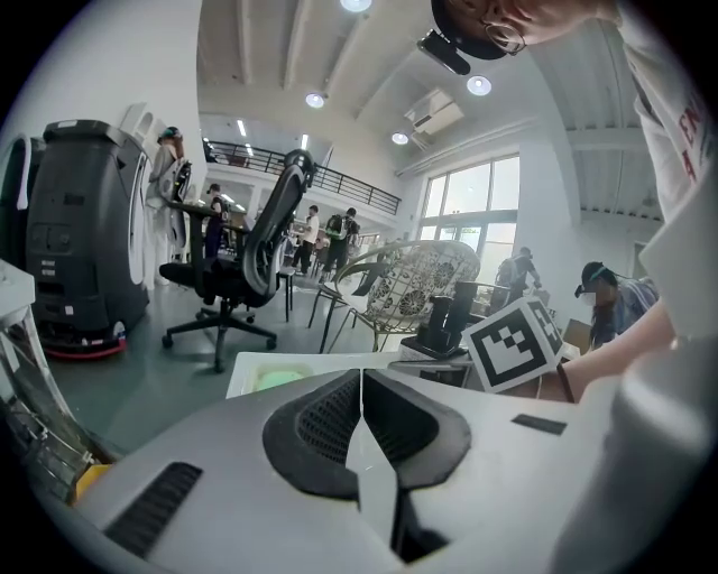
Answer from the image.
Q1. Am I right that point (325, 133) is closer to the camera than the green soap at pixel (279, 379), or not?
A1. no

